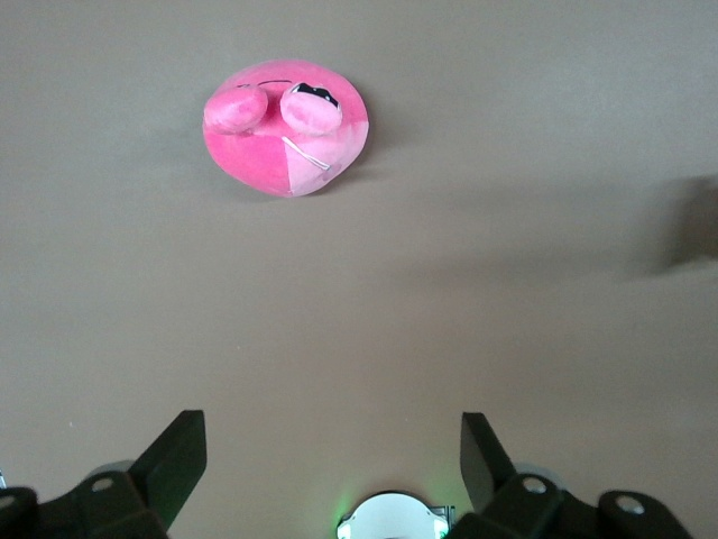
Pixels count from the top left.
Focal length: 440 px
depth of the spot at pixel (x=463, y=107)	56.6 centimetres
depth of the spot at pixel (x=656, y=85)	55.4 centimetres
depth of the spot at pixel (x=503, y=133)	57.2 centimetres
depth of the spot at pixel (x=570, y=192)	58.8 centimetres
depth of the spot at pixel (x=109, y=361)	66.7 centimetres
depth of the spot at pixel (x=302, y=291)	63.1 centimetres
